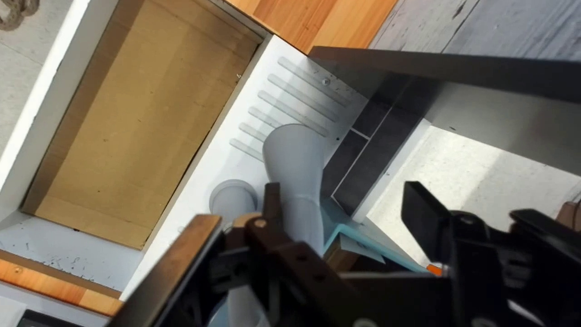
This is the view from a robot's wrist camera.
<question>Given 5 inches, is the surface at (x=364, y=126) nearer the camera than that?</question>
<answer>no</answer>
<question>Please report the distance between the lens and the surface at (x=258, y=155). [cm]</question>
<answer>Approximately 33.9 centimetres.</answer>
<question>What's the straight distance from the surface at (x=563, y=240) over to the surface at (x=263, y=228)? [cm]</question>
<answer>That's roughly 9.9 centimetres.</answer>
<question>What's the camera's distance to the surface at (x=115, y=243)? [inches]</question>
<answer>Maybe 17.2 inches.</answer>
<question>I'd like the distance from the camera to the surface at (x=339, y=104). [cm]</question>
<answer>Somewhere near 33.4 centimetres.</answer>
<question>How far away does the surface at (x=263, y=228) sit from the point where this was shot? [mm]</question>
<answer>It's roughly 115 millimetres from the lens.</answer>
